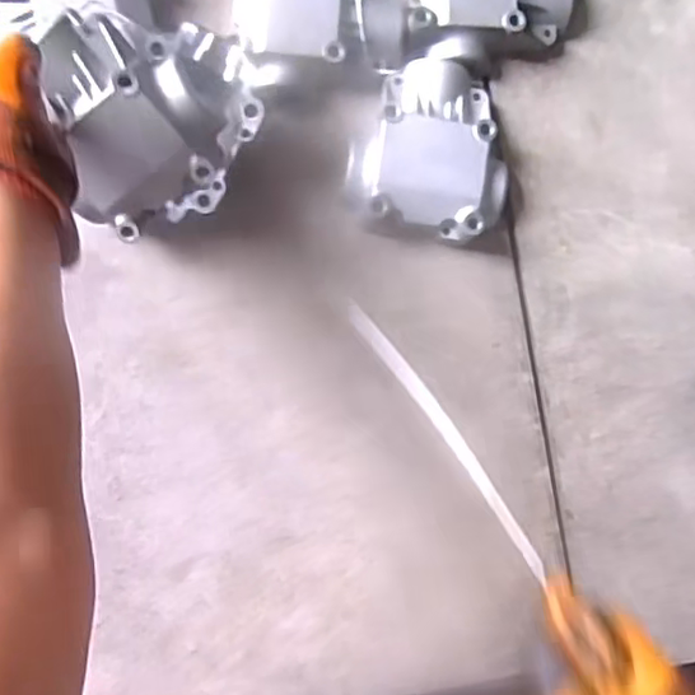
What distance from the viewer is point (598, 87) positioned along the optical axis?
69.3 centimetres

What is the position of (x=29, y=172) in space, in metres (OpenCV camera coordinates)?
(-0.159, -0.087, 0.375)

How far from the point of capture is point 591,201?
681 millimetres

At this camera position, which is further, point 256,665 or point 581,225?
point 581,225

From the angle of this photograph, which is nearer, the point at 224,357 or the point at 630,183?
the point at 224,357

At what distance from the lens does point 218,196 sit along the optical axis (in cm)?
59.7

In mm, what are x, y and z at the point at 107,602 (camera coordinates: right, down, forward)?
(-191, 204, 586)

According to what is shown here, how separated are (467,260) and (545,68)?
19.9cm

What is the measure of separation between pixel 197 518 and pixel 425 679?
0.247 meters

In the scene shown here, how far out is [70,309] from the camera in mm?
603

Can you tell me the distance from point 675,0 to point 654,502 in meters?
0.459

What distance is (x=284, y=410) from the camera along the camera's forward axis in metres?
0.628

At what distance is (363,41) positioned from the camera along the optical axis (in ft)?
2.067

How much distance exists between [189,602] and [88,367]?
0.680 ft

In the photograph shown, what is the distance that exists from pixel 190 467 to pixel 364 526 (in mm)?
157

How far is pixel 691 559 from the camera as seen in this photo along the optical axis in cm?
64.8

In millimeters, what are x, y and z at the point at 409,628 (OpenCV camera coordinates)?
(54, 246, 650)

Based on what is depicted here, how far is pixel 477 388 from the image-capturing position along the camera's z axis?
0.636 m

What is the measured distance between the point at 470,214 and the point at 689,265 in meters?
0.211

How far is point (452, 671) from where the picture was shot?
0.657m
